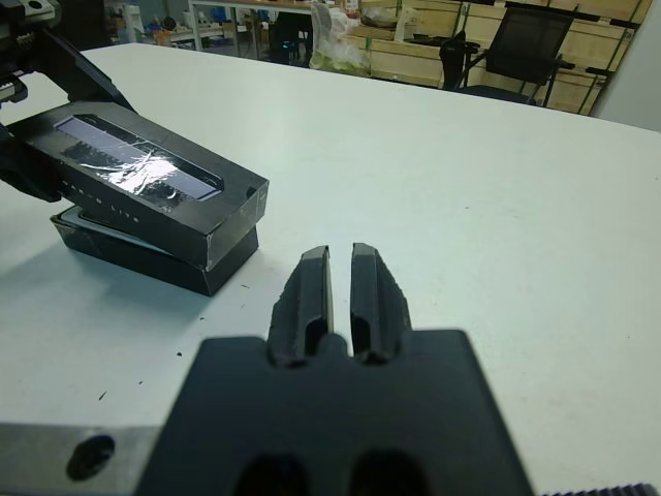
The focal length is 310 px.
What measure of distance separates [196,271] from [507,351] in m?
0.16

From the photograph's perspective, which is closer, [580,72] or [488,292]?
[488,292]

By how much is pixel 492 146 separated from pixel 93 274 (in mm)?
402

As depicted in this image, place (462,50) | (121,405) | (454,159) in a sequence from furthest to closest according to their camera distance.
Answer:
(462,50) > (454,159) > (121,405)

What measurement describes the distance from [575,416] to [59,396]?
21.6 centimetres

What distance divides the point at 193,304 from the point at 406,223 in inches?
6.08

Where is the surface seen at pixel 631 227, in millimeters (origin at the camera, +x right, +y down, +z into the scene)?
(238, -31, 247)

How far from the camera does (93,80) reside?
171mm

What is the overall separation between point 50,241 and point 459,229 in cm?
27.6

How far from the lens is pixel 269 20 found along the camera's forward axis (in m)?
3.37

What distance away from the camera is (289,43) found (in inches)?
125.77

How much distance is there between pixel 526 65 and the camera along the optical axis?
1.91 m

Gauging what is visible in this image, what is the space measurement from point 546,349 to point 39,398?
0.23 meters

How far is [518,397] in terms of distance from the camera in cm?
13.6

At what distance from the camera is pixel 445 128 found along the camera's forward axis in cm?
40.0

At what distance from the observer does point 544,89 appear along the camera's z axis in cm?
201.9

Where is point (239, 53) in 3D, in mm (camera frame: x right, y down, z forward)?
(-1207, -2499, 3596)

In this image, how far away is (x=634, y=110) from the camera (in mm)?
1780

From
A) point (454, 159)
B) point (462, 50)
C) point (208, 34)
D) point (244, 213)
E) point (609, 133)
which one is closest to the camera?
point (244, 213)

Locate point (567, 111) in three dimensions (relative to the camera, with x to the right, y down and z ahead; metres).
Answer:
(1.582, -1.078, 2.118)

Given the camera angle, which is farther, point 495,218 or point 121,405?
point 495,218

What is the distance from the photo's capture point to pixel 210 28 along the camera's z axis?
13.809 ft

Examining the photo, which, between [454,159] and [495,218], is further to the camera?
[454,159]
